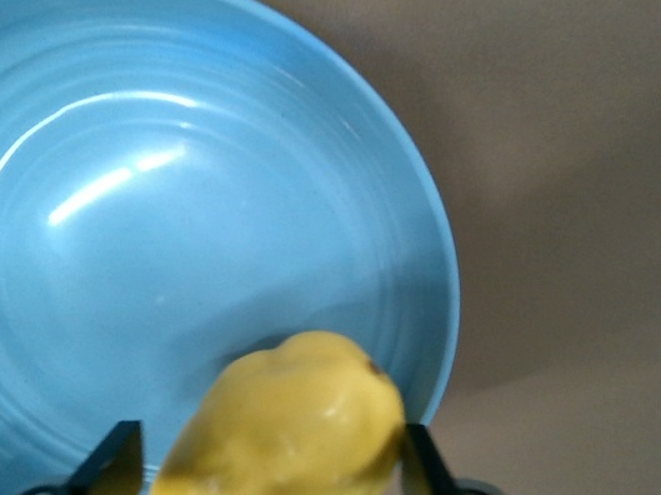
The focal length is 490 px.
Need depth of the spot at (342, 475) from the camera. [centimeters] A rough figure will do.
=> Roughly 13cm from the viewpoint.
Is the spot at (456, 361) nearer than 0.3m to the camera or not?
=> Yes.
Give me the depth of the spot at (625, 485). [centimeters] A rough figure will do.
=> Close to 19cm.
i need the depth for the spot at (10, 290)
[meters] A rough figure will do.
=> Looks like 0.17m.
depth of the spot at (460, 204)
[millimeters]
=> 163mm, roughly.
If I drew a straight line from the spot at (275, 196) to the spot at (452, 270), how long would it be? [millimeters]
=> 61mm
